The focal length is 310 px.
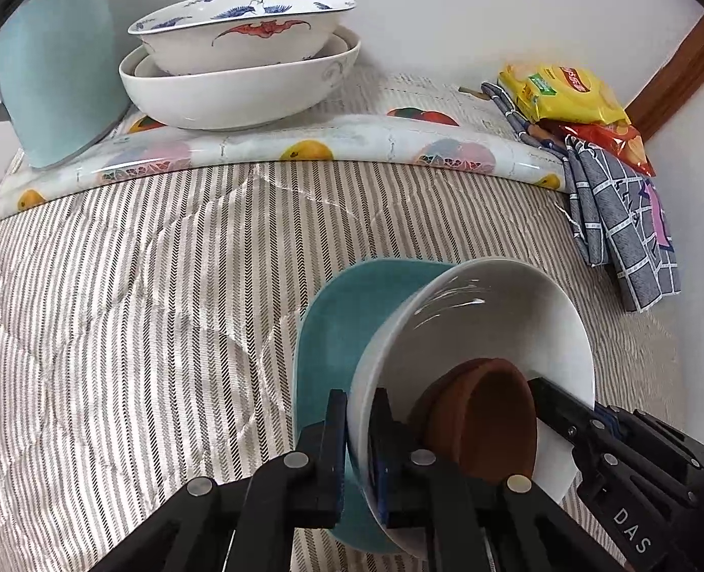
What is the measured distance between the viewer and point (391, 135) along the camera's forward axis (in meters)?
0.22

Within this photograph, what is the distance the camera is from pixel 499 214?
0.812 feet

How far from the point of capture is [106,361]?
137 millimetres

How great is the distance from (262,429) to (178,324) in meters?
0.07

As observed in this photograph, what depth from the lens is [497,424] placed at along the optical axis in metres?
0.12

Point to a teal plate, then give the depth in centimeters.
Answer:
(341, 342), 14.2 centimeters

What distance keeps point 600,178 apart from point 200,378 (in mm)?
370

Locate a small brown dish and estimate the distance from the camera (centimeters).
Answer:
(483, 423), 11.6 centimeters

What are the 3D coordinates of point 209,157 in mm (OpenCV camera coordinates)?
(-99, -92, 190)

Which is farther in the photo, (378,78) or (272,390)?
(378,78)

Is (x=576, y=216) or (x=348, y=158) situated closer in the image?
(x=348, y=158)

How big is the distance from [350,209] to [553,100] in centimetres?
31.3

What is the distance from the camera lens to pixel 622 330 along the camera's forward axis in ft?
0.78

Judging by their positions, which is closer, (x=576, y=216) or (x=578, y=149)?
(x=578, y=149)

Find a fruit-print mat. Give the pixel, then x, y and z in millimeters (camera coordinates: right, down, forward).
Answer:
(310, 144), at (-29, -101, 205)

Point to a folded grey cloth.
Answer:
[620,220]

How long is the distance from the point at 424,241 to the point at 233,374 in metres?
0.15

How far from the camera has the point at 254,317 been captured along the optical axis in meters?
0.17

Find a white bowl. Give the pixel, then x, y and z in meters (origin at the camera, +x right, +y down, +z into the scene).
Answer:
(493,322), at (0.064, 0.015, 0.131)

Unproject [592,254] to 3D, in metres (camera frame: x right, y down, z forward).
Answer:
(0.244, -0.040, 0.248)

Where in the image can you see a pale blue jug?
(57, 68)

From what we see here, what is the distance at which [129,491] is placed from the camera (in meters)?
0.11

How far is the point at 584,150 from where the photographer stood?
0.751 ft
